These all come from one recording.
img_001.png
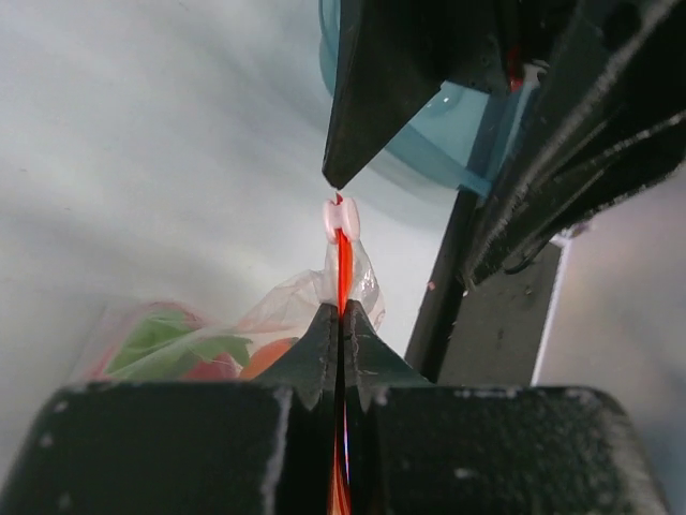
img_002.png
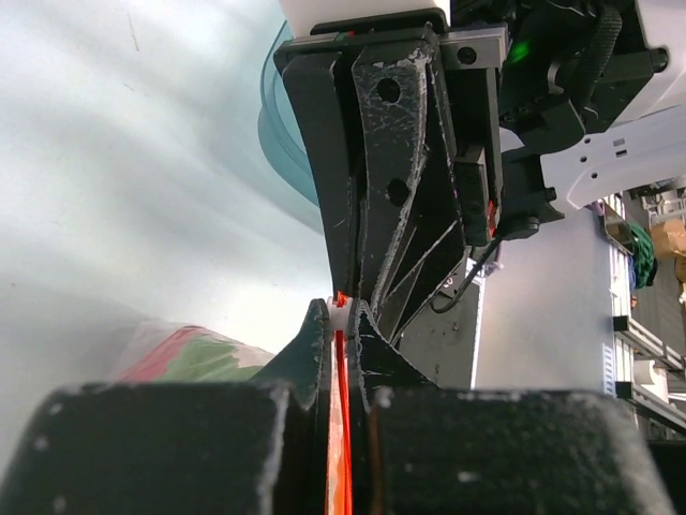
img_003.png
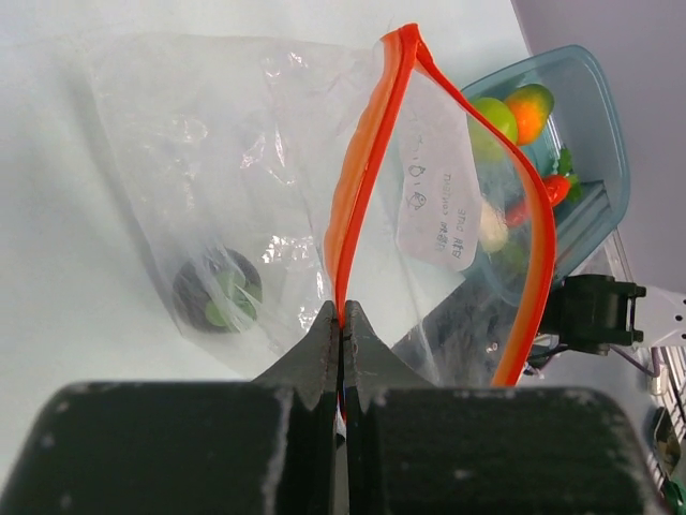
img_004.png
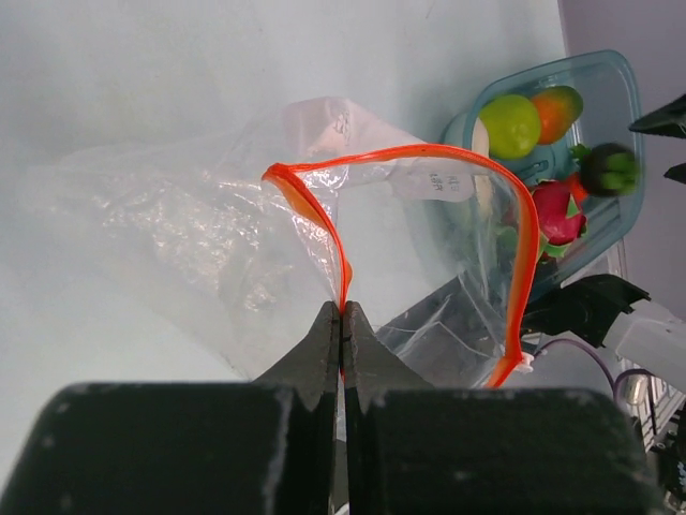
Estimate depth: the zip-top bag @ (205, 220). I'd estimate 35 centimeters.
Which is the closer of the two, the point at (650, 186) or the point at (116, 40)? It's the point at (116, 40).
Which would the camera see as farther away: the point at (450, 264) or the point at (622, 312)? The point at (450, 264) is further away.
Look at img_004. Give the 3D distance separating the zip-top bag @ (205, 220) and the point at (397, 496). I get 35 centimeters.
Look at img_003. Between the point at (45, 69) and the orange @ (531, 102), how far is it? Best guess: 49 centimeters.
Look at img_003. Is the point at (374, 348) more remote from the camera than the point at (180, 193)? nope
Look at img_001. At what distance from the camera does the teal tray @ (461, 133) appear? About 43 centimeters.
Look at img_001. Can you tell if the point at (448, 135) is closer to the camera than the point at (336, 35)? nope
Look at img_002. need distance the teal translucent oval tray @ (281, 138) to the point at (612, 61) Straight line: 22 centimeters.
